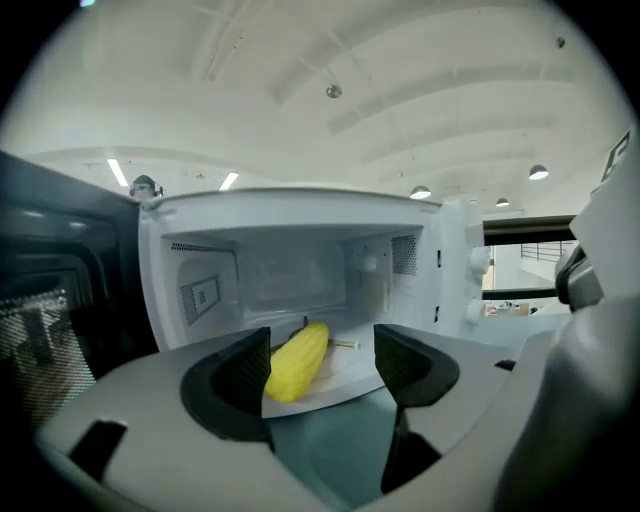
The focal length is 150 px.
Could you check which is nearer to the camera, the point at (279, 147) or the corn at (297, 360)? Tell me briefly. The corn at (297, 360) is closer to the camera.
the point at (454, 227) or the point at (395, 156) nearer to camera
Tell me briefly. Should be the point at (454, 227).
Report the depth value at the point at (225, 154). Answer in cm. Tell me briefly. Somewhere near 138.2 cm.
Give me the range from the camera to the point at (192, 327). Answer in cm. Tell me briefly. 12.5 cm or so.
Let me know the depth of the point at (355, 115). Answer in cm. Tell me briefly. That's 235.9 cm.
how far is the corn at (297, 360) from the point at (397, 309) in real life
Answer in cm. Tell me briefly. I get 16.9 cm.
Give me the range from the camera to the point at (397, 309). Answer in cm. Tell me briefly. Depth: 22.2 cm.
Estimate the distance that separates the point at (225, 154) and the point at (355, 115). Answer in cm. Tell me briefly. Roughly 262.4 cm in a straight line.
